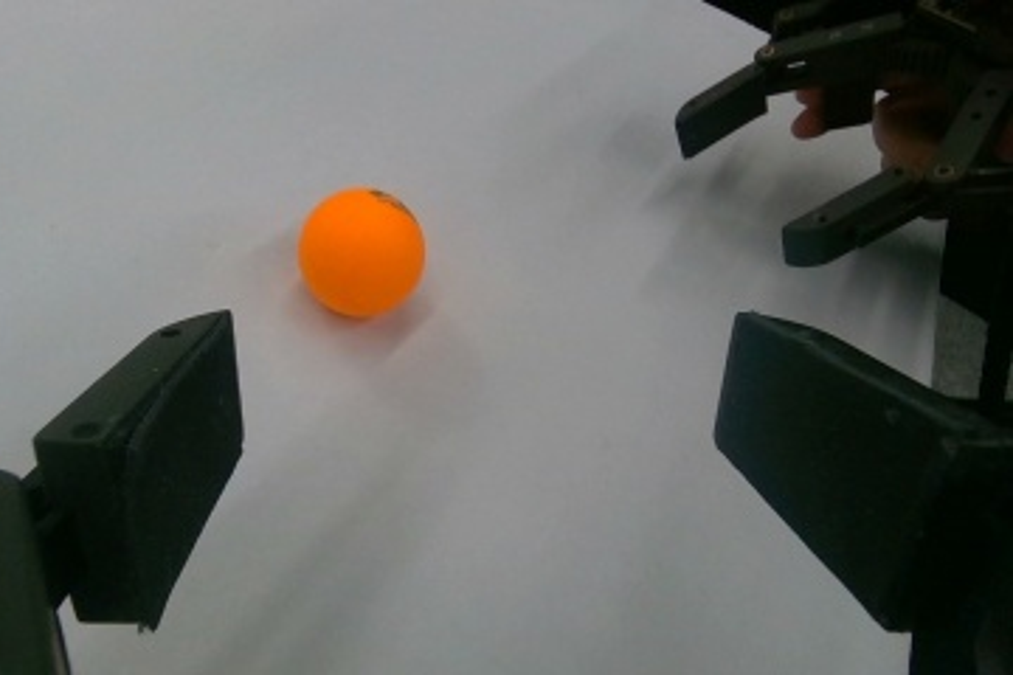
Tell me if the ball is wider than 2 cm.
1) Yes 2) No
=> 1
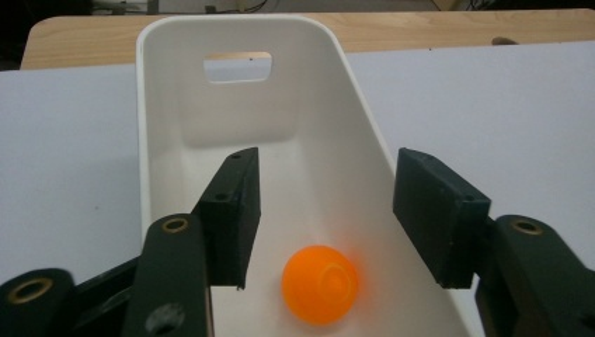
Tell me if the orange ball is wider than 2 cm.
1) Yes 2) No
=> 1
